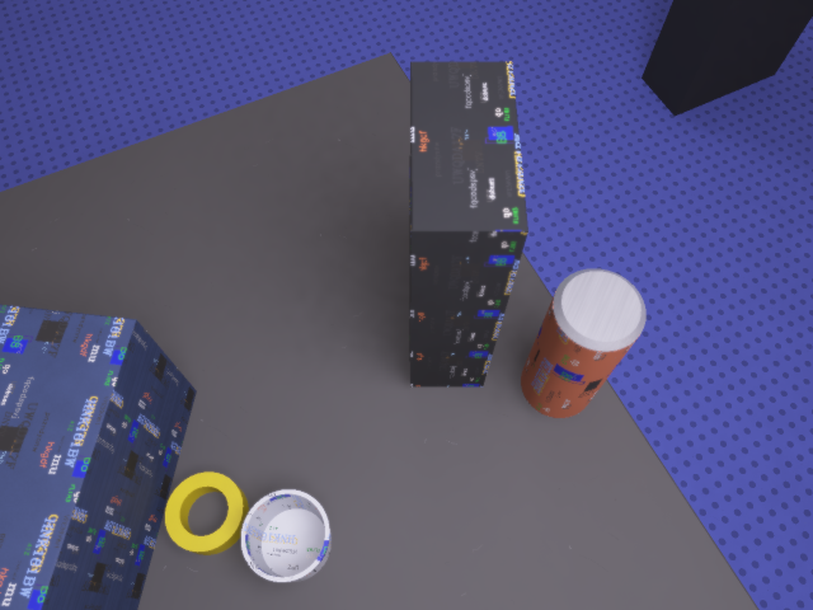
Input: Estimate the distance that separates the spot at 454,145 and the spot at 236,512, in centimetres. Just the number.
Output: 27.8
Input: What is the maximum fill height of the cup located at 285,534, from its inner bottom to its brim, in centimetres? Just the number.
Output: 3.8
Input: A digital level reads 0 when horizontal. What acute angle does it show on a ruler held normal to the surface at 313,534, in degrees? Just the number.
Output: 90
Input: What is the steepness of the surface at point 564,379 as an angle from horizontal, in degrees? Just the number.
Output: 90
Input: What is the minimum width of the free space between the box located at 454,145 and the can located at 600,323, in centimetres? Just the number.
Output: 2.8
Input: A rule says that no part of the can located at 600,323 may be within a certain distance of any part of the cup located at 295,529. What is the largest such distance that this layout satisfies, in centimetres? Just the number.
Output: 16.3
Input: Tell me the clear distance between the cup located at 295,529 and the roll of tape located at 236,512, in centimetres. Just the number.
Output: 1.0
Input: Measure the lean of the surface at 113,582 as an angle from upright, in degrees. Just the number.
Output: 0
